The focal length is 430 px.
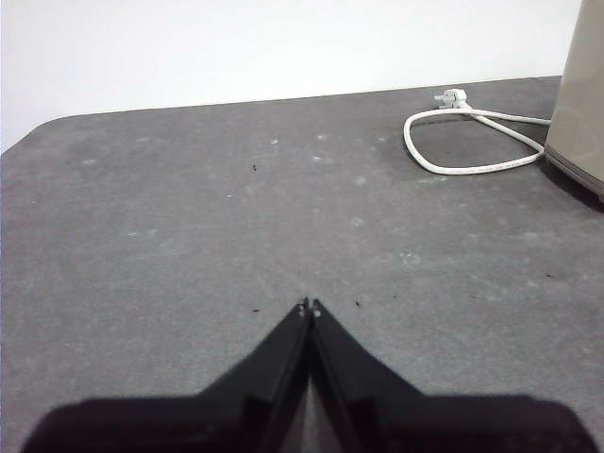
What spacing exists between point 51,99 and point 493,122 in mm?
682

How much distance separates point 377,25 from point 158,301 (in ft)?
1.959

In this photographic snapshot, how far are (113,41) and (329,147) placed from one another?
39.6 centimetres

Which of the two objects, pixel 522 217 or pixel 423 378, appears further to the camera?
pixel 522 217

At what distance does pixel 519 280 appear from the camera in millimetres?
321

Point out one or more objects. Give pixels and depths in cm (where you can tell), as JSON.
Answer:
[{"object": "bare table", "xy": [188, 236], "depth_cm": 39.4}, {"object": "white cord", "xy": [467, 142]}]

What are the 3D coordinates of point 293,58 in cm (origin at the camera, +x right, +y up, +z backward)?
(-2.5, 28.3, -72.2)

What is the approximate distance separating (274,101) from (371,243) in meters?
0.445

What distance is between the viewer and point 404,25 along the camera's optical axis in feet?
2.362

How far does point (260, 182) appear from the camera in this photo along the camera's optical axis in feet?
1.572

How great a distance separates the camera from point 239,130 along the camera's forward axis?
2.037 feet

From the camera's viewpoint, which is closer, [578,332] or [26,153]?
[578,332]

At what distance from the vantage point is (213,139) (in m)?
0.600

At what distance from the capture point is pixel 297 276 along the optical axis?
1.112 feet

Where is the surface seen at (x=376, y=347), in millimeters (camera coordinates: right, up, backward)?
(43, -77, -274)

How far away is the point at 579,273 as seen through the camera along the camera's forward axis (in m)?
0.324

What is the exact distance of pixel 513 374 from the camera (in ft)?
0.830

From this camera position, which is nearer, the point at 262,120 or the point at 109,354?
the point at 109,354
